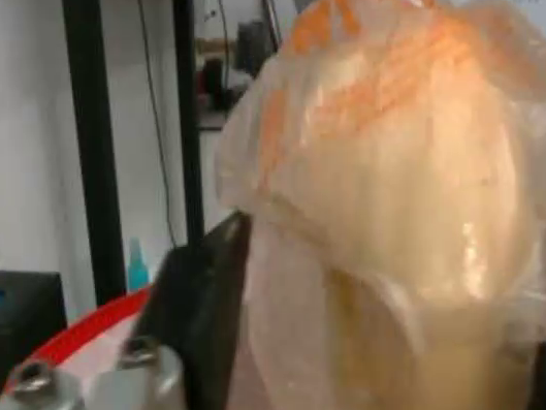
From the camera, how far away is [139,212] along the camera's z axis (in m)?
1.215

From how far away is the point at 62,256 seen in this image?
878mm

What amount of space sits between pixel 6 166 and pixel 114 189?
6.36 inches

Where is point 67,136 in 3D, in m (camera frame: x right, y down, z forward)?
(-0.342, -0.084, 0.881)

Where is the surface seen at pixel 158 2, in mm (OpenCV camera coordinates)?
(-274, -367, 1270)

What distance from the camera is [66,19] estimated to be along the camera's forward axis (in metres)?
0.776

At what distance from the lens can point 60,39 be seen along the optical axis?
2.809 ft

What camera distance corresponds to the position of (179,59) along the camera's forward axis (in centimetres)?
131.0

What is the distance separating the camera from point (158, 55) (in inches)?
50.51

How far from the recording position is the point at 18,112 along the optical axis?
0.772 m

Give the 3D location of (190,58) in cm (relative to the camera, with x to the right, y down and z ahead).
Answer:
(-20.5, -27.8, 131.6)

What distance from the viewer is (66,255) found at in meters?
0.891

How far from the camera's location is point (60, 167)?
0.866 m
